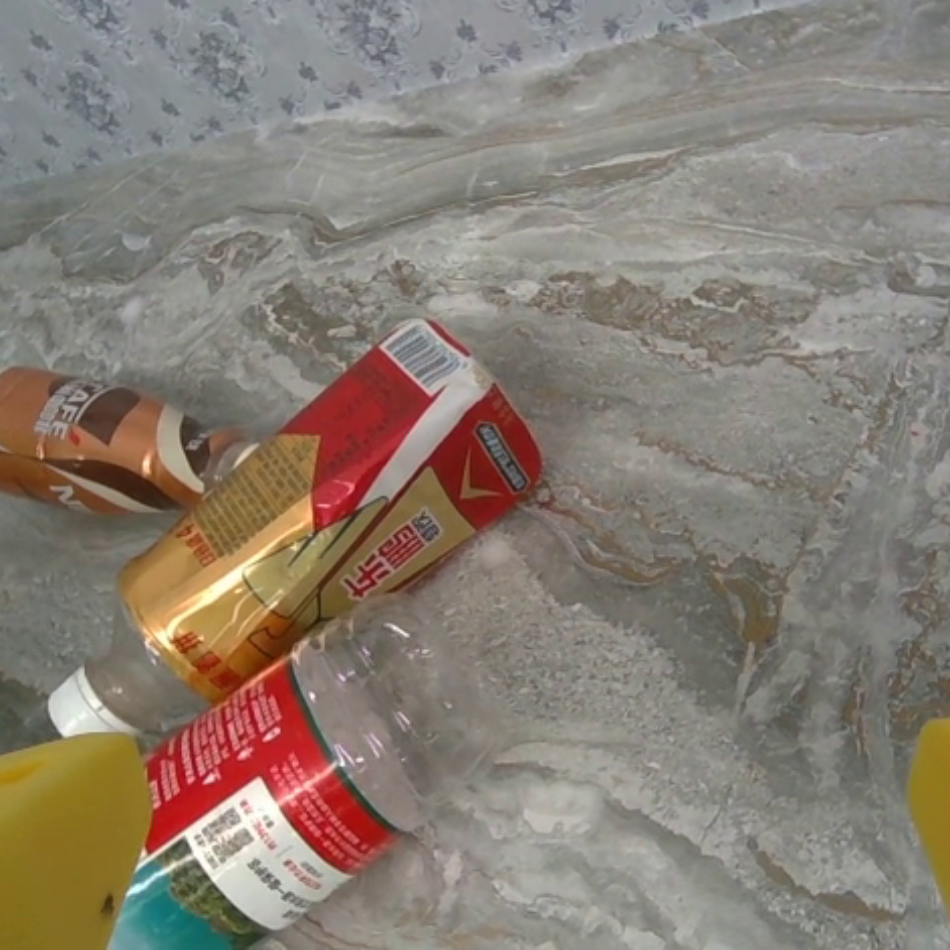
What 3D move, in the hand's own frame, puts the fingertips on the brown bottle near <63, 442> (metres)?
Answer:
Move 0.188 m to the left, 0.057 m down and 0.227 m forward.
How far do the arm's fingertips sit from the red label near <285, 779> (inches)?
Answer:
About 5.4 in.
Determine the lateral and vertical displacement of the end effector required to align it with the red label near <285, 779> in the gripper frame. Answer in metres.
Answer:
To center the red label near <285, 779> on the tool axis, the gripper moves 0.062 m to the left and 0.090 m down.
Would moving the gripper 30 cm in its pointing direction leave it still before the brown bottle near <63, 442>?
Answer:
No.
